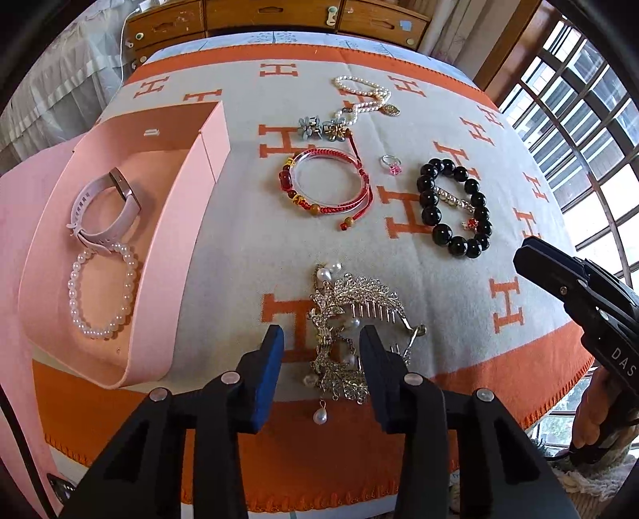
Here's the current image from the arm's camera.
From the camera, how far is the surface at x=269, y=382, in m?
0.085 metres
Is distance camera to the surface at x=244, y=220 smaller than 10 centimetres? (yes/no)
no
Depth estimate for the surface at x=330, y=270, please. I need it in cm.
14.8 centimetres
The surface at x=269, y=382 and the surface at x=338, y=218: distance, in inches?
4.5 inches
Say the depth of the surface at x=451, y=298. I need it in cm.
15.5 centimetres
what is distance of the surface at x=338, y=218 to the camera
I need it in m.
0.162 metres
